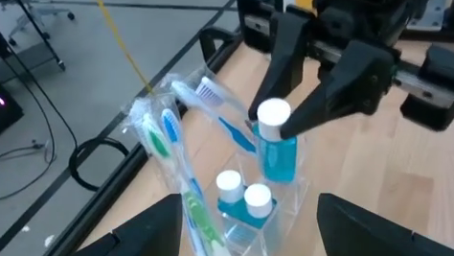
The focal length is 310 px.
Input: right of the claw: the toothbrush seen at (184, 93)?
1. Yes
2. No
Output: 2
